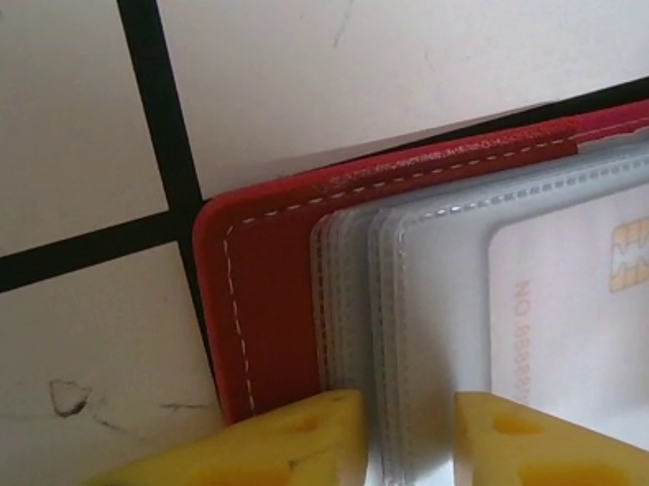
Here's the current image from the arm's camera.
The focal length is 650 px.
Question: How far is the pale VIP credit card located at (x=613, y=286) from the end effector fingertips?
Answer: Around 3.8 centimetres.

